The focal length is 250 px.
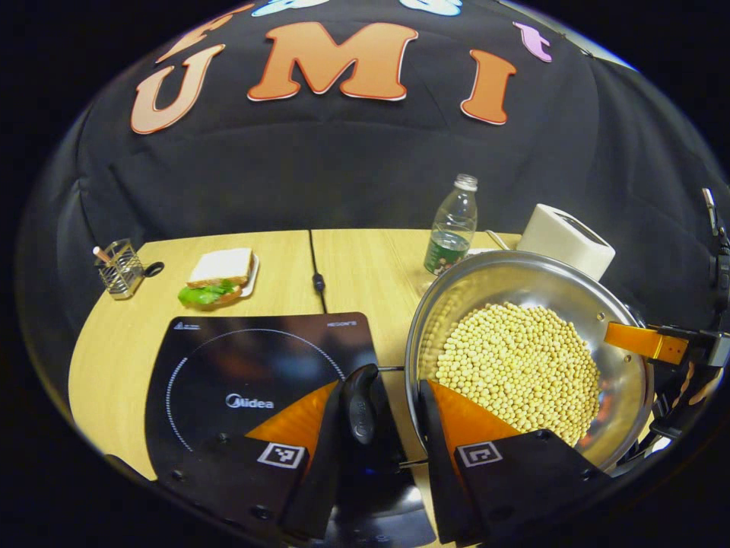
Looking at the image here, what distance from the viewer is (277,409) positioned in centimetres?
18.4

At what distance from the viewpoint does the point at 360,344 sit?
0.865ft

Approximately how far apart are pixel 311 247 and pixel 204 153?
40.6cm

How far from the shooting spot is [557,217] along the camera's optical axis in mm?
387

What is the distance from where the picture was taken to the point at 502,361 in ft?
0.620

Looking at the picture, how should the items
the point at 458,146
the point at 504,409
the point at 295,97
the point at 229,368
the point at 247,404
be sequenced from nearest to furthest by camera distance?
the point at 504,409
the point at 247,404
the point at 229,368
the point at 295,97
the point at 458,146

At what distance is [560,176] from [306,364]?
33.09 inches

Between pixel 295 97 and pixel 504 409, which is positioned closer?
pixel 504 409

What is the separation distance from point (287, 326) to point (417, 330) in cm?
18.0

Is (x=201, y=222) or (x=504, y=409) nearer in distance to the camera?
(x=504, y=409)

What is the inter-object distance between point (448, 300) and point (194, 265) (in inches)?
20.18

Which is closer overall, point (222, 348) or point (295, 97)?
point (222, 348)

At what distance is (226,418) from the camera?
0.163m

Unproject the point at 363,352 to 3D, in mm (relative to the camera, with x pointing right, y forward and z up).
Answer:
(-3, 255, -97)

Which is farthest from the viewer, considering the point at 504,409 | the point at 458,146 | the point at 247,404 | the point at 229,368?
the point at 458,146

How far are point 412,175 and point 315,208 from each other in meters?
0.262

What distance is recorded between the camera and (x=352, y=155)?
0.507m

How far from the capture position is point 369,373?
5.72 inches

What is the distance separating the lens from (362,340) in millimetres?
269

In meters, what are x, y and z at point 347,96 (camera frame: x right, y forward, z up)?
(-0.046, 0.395, 0.439)

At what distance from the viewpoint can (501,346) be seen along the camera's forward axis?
0.201 metres

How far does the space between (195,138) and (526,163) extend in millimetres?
875

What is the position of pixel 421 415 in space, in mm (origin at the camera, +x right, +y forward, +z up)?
(28, 102, -82)
